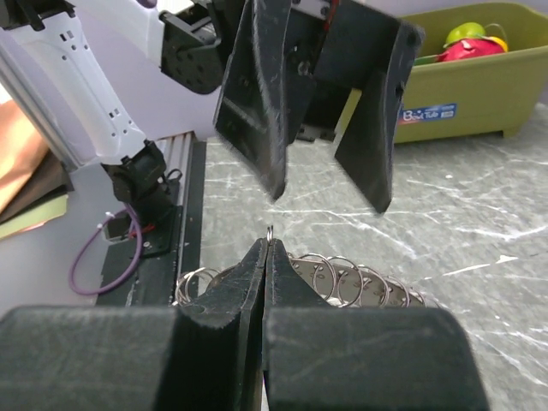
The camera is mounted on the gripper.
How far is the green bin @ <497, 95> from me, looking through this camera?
Roughly 54.5 centimeters from the viewpoint.
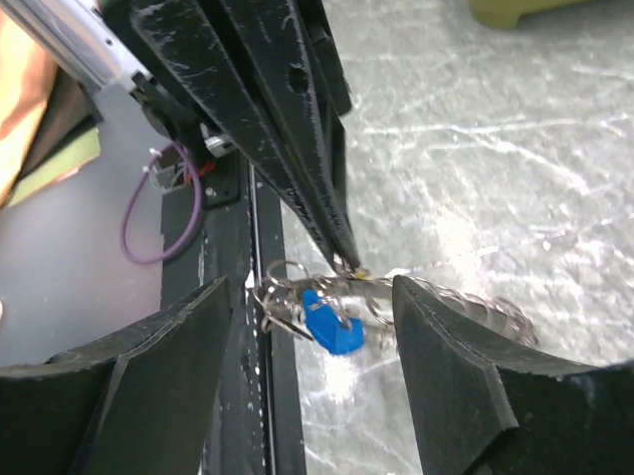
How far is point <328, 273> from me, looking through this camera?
Roughly 41.6 centimeters from the viewpoint.
